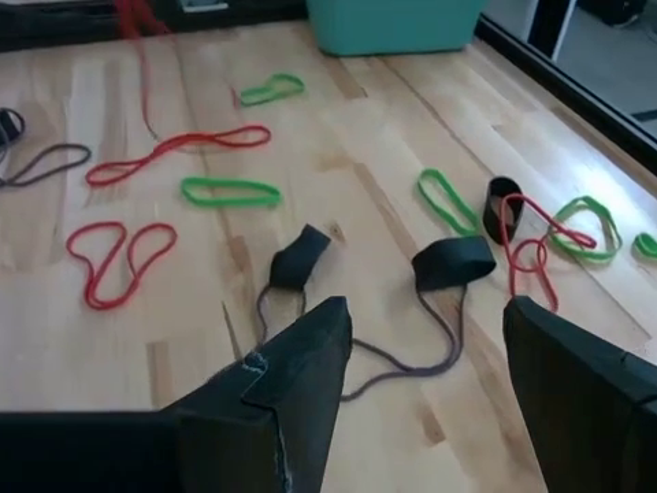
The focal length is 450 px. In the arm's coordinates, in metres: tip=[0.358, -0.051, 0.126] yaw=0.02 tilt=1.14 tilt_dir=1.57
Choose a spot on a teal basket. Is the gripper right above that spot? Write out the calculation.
Teal basket: pixel (359, 26)
Where the gripper would land: (403, 489)
Error right in the image: about -0.042 m
Error up in the image: about 0.419 m
Image right, in the arm's axes = (cos(yaw), sin(yaw)) = (cos(0.02), sin(0.02)) = (1.000, 0.020)
Image up, in the arm's axes = (-sin(yaw), cos(yaw)) = (-0.020, 1.000)
Move = error right * image right + error up * image up = -0.042 * (1.000, 0.020) + 0.419 * (-0.020, 1.000) = (-0.050, 0.418) m
New position = tip + move = (0.358, -0.051) + (-0.050, 0.418) = (0.308, 0.367) m
Distance to move = sqrt((-0.050)^2 + 0.418^2) = 0.421 m
Lined up (within 0.02 m)? 0.421 >= 0.02, so no
